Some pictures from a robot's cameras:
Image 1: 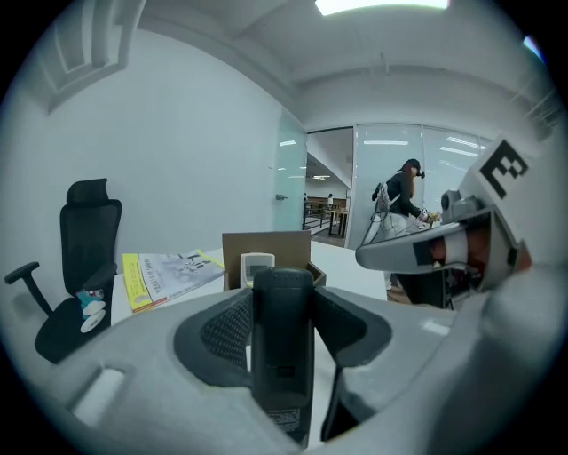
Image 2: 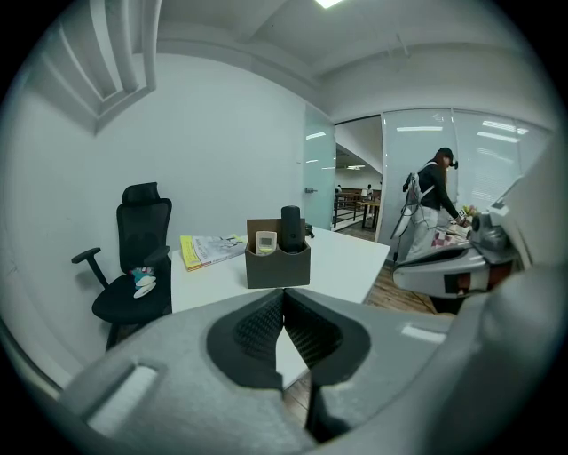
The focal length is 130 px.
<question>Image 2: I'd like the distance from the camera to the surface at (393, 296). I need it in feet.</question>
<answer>3.6</answer>
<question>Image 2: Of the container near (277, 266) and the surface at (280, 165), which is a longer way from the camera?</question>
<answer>surface at (280, 165)</answer>
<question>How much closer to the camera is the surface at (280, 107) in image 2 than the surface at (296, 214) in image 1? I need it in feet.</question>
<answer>3.2</answer>
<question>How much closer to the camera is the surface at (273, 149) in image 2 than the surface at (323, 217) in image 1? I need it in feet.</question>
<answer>10.2</answer>
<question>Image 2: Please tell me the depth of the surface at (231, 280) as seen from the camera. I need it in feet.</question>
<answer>1.1</answer>
